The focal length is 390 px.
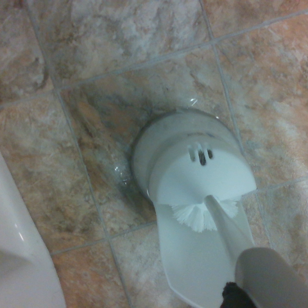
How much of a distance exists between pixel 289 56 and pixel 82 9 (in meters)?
0.221

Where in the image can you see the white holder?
[184, 177]

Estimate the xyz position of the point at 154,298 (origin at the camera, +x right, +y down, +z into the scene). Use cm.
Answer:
(0.1, 16.6, 45.2)

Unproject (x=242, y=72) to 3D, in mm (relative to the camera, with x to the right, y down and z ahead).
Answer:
(95, -86, 411)

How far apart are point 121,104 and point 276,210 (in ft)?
0.679

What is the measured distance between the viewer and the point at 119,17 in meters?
0.405

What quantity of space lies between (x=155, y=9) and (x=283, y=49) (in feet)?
0.463

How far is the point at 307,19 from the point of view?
405 millimetres

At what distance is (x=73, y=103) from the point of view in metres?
0.416

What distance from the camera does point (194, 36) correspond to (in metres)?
0.406

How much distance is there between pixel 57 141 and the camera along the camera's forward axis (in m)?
0.421

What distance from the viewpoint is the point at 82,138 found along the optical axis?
42.1 centimetres

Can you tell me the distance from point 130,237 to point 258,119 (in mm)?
193

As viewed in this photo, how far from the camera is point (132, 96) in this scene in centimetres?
41.6

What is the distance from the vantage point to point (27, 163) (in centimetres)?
42.4
